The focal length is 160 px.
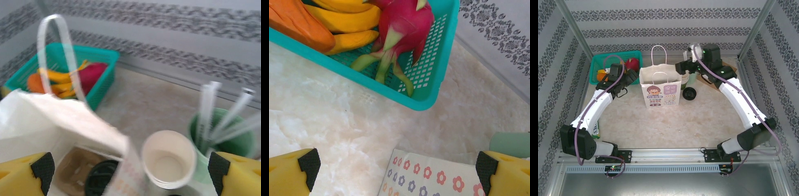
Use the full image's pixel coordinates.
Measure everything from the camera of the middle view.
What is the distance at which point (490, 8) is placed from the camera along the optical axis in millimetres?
380

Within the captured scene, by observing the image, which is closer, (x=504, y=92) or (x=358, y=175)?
(x=358, y=175)

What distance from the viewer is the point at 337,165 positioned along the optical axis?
0.261m

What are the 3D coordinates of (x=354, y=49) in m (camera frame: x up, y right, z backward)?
(0.095, -0.081, -0.308)

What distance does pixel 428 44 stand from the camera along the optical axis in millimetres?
308

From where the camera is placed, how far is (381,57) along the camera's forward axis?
279 millimetres

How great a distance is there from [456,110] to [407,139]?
151mm

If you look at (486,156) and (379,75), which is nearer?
(486,156)

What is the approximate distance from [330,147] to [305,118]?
0.202 ft

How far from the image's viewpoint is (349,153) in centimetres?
27.2

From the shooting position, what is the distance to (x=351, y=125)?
0.283 metres

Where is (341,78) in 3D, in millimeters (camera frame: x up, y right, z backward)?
(38, -101, -291)

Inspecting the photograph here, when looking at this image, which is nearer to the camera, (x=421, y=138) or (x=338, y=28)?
(x=338, y=28)

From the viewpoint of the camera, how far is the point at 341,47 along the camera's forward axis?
268 mm

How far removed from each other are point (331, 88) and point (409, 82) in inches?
5.31

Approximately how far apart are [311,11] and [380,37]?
11.8 cm

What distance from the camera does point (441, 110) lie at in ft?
1.225
